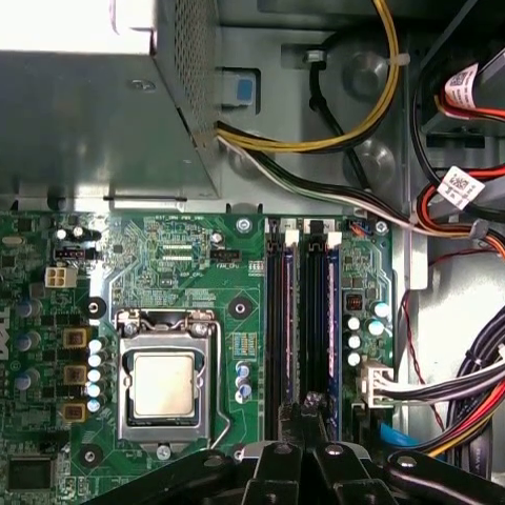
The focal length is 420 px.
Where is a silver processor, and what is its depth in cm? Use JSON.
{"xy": [162, 386], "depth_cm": 20.8}
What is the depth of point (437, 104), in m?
0.191
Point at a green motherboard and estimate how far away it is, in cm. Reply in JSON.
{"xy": [182, 264], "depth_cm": 21.8}
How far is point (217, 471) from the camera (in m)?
0.098
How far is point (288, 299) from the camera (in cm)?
21.5
